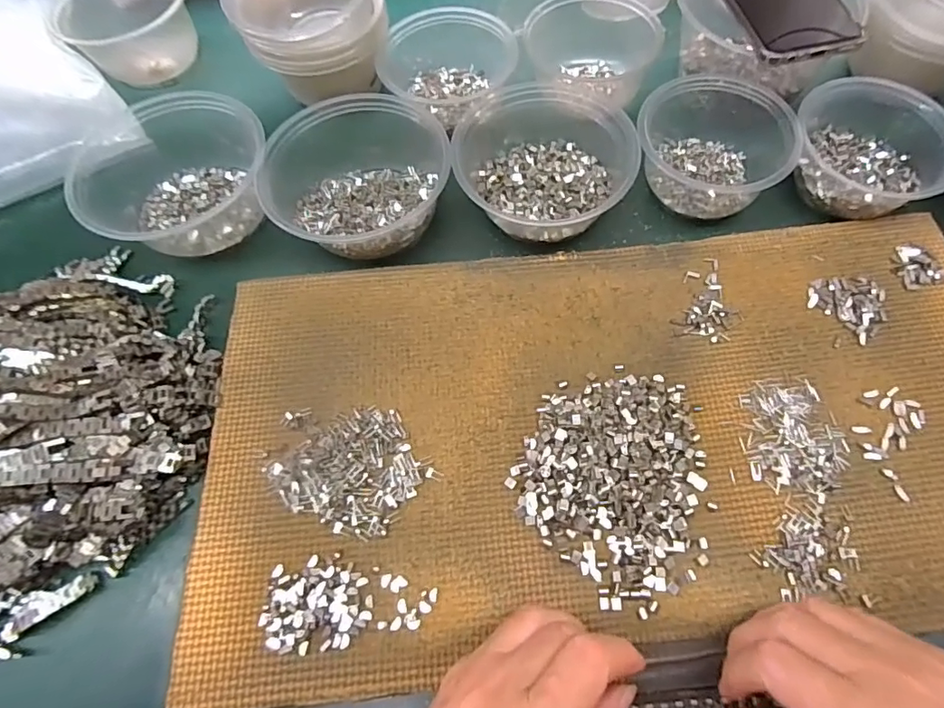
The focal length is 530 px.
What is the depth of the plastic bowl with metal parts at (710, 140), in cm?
41.1
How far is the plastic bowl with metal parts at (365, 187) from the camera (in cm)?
39.9
